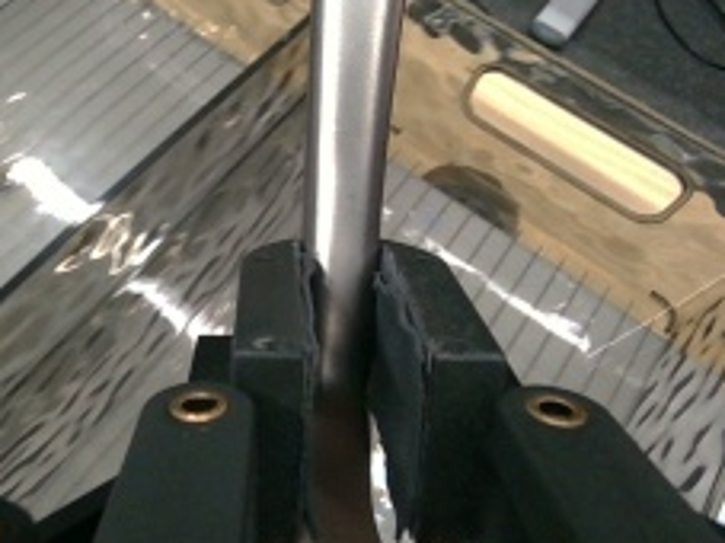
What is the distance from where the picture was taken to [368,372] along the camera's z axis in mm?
94

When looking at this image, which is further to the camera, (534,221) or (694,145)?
(534,221)

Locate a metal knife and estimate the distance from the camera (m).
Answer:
(356, 103), 0.086 m

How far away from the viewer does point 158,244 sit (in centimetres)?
22.7

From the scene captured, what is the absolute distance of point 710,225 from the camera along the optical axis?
253mm

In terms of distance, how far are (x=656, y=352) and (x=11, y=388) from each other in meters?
0.233

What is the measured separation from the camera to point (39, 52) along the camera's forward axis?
0.953ft

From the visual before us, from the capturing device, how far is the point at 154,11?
31.3cm

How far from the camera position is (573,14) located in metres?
1.343

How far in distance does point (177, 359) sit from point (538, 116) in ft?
0.514

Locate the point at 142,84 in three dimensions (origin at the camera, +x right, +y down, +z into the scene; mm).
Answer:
(-97, -83, 294)

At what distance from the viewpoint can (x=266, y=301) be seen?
8.1 cm

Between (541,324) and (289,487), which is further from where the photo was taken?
(541,324)

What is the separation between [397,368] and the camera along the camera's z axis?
8.3cm

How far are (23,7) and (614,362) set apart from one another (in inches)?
11.67

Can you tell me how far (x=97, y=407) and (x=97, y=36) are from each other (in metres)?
0.172

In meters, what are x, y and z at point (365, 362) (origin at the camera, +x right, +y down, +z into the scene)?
(0.000, 0.012, 0.093)

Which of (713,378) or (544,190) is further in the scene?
(544,190)
